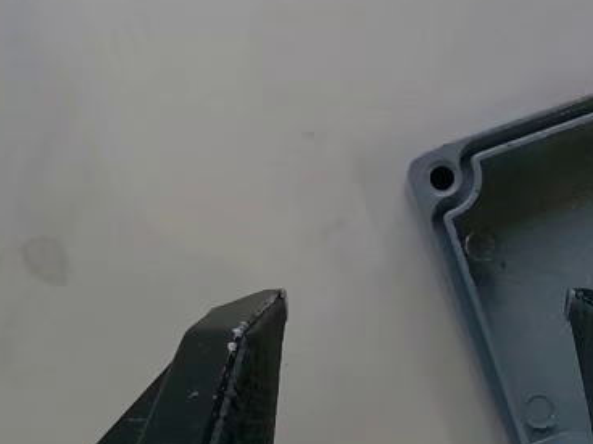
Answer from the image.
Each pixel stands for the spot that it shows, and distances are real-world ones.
How far off is pixel 232,357 from pixel 410,29?
=> Approximately 9.2 centimetres.
What's the depth to pixel 232,357?
=> 7.4 centimetres.
Pixel 422,66 — depth?
=> That's 13.8 centimetres.
How far apart are pixel 302,135 and pixel 360,139 in real space, point to point?
=> 1.3 centimetres
Tell me how far into the scene pixel 302,135 sits, measured from the camera.
=> 14.3 centimetres or so.
How far back from the lens is pixel 360,139?
=> 14.1 centimetres.
